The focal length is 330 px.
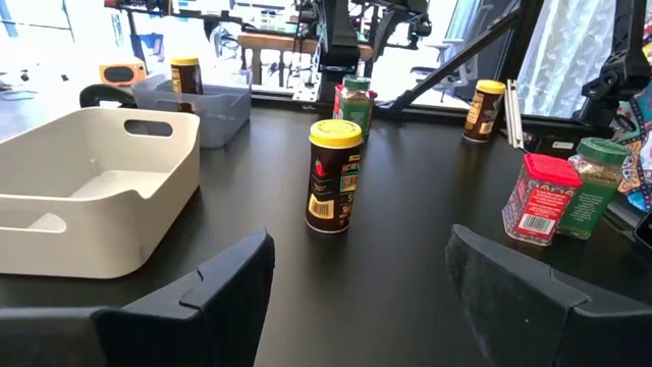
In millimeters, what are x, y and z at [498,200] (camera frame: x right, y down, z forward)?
(244, 20, 472)

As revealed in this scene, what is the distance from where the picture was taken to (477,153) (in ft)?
2.00

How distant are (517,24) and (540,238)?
0.48 m

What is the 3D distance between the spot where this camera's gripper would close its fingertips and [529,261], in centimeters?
4.9

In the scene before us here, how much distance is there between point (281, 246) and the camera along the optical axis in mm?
349

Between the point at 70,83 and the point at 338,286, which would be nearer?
the point at 338,286

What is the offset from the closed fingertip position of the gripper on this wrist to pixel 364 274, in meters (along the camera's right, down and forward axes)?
(0.024, 0.067, 0.215)

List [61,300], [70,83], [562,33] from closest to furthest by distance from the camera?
1. [61,300]
2. [70,83]
3. [562,33]

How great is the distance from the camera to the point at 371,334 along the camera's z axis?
0.27 metres

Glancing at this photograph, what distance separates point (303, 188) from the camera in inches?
17.78

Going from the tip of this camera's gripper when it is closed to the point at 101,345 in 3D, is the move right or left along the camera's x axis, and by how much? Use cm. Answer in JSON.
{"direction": "left", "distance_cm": 3.5}

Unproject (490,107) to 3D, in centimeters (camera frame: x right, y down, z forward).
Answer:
(30.8, -15.1, 62.7)

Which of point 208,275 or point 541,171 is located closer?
point 208,275

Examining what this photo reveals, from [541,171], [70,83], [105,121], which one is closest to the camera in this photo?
[541,171]

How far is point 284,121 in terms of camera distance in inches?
25.33

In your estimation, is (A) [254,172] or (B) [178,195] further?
(A) [254,172]

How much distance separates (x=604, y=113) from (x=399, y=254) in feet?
2.13

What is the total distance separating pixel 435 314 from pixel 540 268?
0.785ft

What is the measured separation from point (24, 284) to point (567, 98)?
308.1cm

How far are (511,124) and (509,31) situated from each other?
0.19 m

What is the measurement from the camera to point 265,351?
9.76 inches

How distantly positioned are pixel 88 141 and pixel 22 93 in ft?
1.52

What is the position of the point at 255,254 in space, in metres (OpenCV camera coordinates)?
(-0.019, 0.017, 0.084)

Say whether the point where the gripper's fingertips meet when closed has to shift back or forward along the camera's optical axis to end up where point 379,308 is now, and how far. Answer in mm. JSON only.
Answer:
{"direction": "forward", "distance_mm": 182}

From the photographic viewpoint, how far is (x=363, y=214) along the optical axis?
1.354ft

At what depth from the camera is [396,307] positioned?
0.962 feet

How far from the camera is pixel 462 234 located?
0.10 metres
